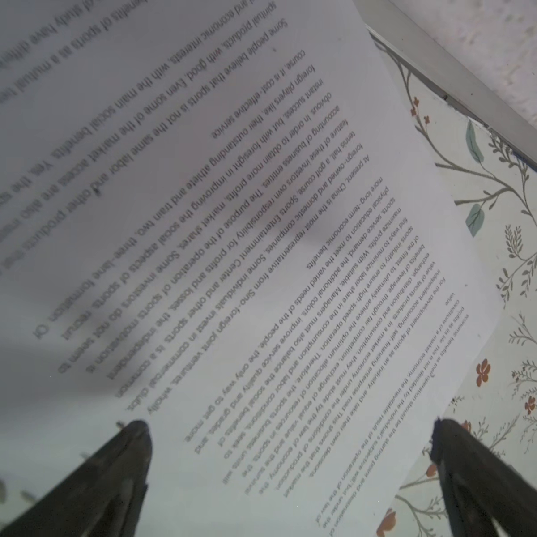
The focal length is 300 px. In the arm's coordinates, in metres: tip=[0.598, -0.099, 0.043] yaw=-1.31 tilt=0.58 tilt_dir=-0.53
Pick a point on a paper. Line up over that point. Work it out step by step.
Paper: at (183, 247)
Going straight down, the gripper lands at: (254, 384)
Error right in the picture: about -0.027 m
Error up in the picture: about 0.056 m
Picture right, in the arm's axes = (cos(yaw), sin(yaw)) = (cos(-1.31), sin(-1.31)) = (0.258, -0.966)
Picture up, in the arm's axes = (-sin(yaw), cos(yaw)) = (0.966, 0.258)
Move = error right * picture right + error up * picture up = -0.027 * (0.258, -0.966) + 0.056 * (0.966, 0.258) = (0.047, 0.041) m
New position = tip + move = (0.598, -0.099) + (0.047, 0.041) = (0.645, -0.058) m
Distance to move = sqrt(0.047^2 + 0.041^2) = 0.062 m
Already lined up (within 0.02 m)? 0.062 >= 0.02, so no
